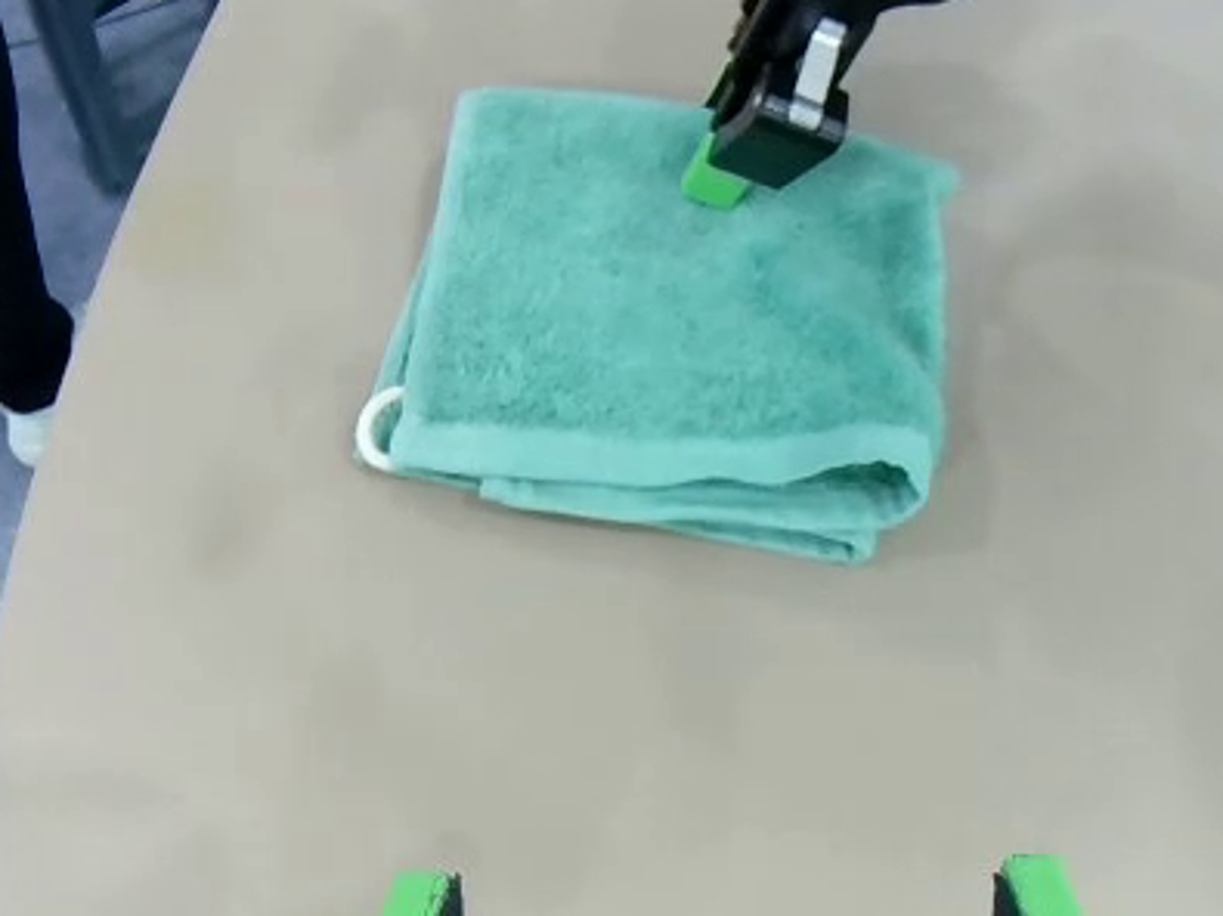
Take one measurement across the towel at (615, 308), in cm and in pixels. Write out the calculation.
Real size ≈ 19.2 cm
Edges: (419, 271), (942, 372)
Size in pixels = √((942 - 419)² + (372 - 271)²) = 533 px
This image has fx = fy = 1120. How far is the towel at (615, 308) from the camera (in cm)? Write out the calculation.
Depth = focal length × real size / size in pixels = 1120 × 19.2 / 533 = 40.3 cm
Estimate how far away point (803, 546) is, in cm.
38.8
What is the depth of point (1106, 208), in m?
0.447
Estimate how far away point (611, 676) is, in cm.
37.1
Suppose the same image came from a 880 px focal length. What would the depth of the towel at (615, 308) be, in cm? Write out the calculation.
Depth = focal length × real size / size in pixels = 880 × 19.2 / 533 = 31.7 cm
